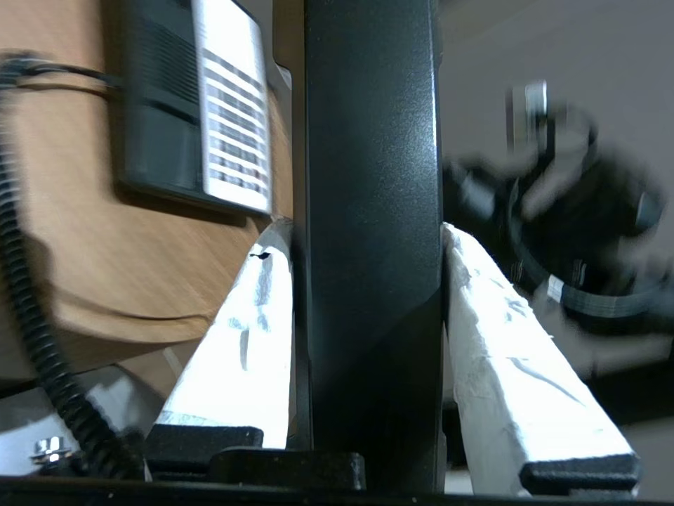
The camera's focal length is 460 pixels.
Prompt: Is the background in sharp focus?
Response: No, the background looks blurry.

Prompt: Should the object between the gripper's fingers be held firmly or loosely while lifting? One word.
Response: Firmly

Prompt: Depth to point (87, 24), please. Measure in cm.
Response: 34.8 centimetres

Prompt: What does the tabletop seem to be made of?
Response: The tabletop seems to be made of wood or a wood-look laminate.

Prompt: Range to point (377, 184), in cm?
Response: 9.8 centimetres

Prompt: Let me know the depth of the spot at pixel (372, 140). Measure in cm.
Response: 9.8 centimetres

